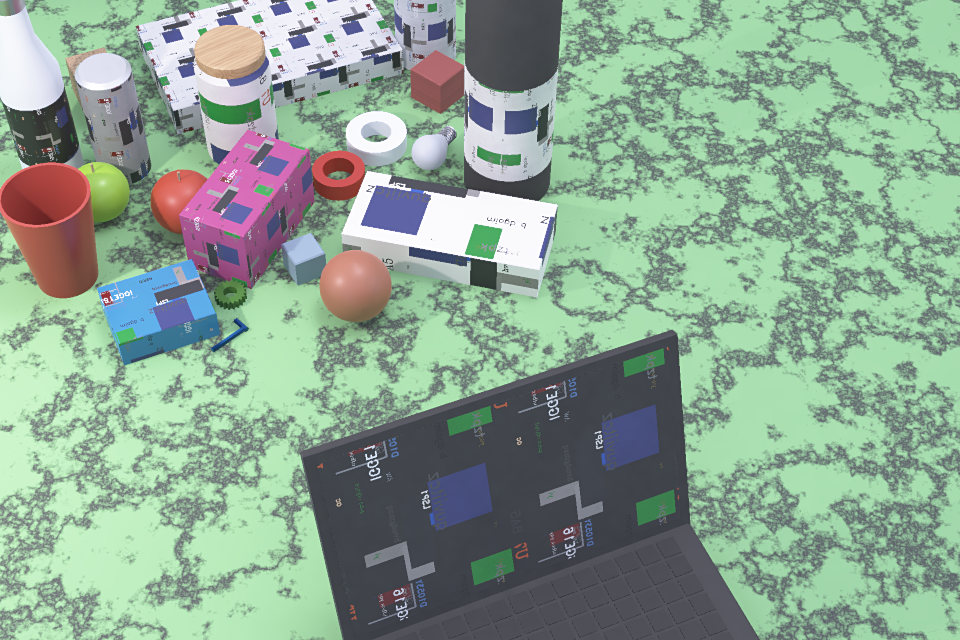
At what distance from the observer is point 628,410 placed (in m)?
1.159

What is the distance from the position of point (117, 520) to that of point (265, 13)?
0.636 meters

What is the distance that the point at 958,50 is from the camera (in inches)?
65.27

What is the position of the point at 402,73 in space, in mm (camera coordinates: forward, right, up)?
(1617, -84, 268)

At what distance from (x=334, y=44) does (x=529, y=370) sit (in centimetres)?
46.4

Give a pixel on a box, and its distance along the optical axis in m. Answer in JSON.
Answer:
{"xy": [294, 42], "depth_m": 1.597}

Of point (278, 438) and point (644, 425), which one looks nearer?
point (644, 425)

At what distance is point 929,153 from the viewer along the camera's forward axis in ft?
5.082

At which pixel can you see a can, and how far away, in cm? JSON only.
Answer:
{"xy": [113, 114], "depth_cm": 142.4}

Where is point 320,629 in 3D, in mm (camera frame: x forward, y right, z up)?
(1182, -127, -246)

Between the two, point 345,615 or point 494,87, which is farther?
point 494,87

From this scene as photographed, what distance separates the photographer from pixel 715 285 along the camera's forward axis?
1425mm

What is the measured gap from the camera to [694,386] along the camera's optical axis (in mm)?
1346

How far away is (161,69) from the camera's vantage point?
1565 mm

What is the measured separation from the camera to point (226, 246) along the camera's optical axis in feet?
4.525

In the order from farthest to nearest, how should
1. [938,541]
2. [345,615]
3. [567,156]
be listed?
[567,156], [938,541], [345,615]

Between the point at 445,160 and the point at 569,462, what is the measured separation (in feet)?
1.557

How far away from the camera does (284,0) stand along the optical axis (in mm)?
1643

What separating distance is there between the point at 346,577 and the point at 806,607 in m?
0.374
